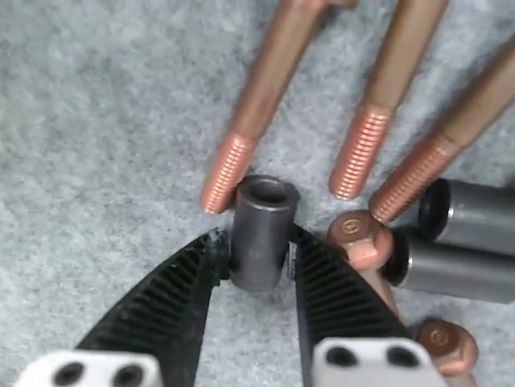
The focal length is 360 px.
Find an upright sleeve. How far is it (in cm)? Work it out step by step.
Position in the image: (263, 222)
Edge pixels: (246, 290), (272, 176)
Size in the image = √((272 - 246)² + (290 - 176)²) = 117 px
Real size ≈ 4.1 cm
Depth = focal length × real size / size in the image = 360 × 4.1 / 117 = 12.6 cm
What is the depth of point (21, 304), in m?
0.17
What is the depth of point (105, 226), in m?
0.14
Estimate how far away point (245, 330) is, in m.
0.17
